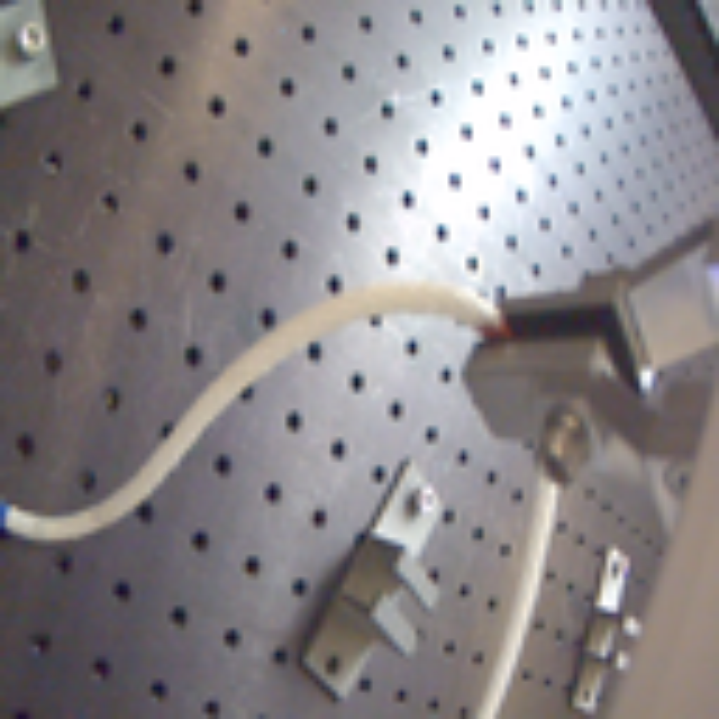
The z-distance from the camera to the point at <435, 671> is 30 centimeters.
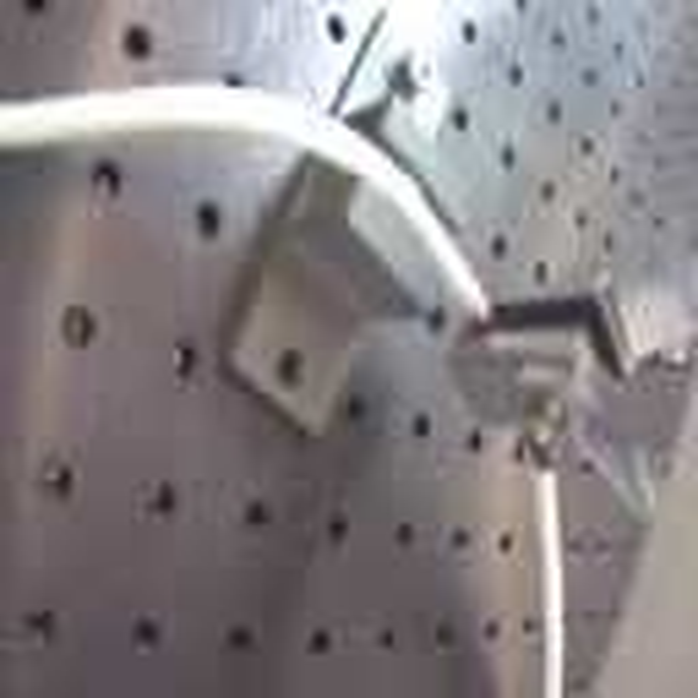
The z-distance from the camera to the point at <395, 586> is 17 centimeters.
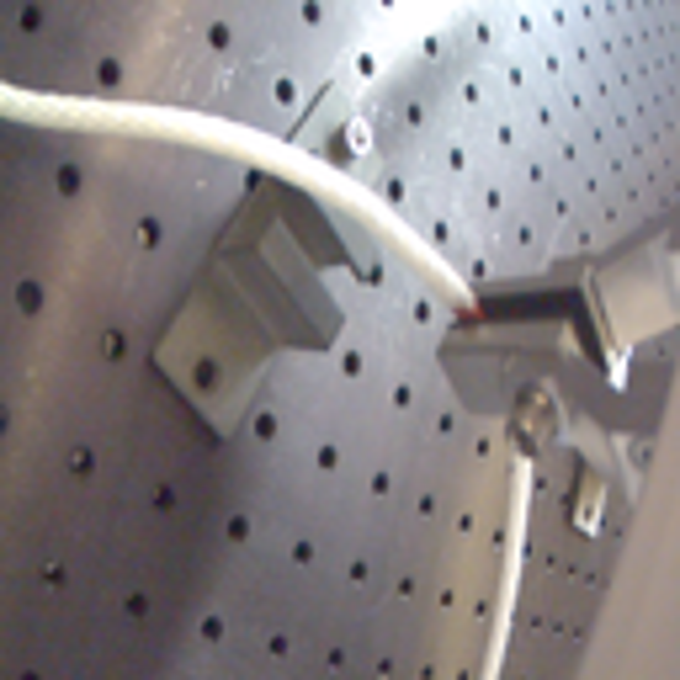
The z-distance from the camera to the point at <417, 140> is 21 centimeters.
